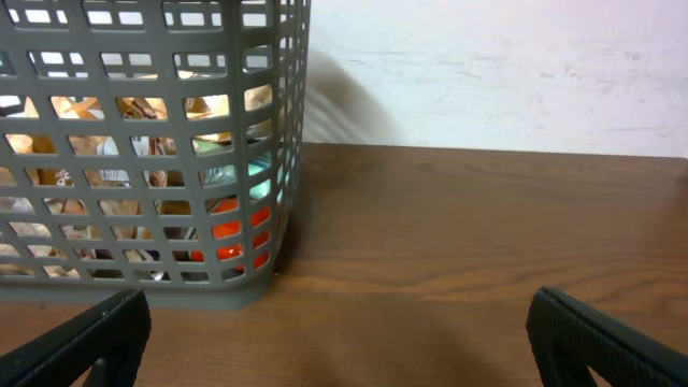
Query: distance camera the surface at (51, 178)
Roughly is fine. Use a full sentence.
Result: The surface at (51, 178) appears at a camera distance of 23 cm.
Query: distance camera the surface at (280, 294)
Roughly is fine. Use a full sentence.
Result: The surface at (280, 294) appears at a camera distance of 32 cm.
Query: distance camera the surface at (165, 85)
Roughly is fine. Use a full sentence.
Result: The surface at (165, 85) appears at a camera distance of 18 cm.
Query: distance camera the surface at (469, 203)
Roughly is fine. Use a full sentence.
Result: The surface at (469, 203) appears at a camera distance of 46 cm.
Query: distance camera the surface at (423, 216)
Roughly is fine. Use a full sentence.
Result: The surface at (423, 216) appears at a camera distance of 44 cm.
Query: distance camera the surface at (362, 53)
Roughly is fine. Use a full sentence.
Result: The surface at (362, 53) appears at a camera distance of 55 cm.
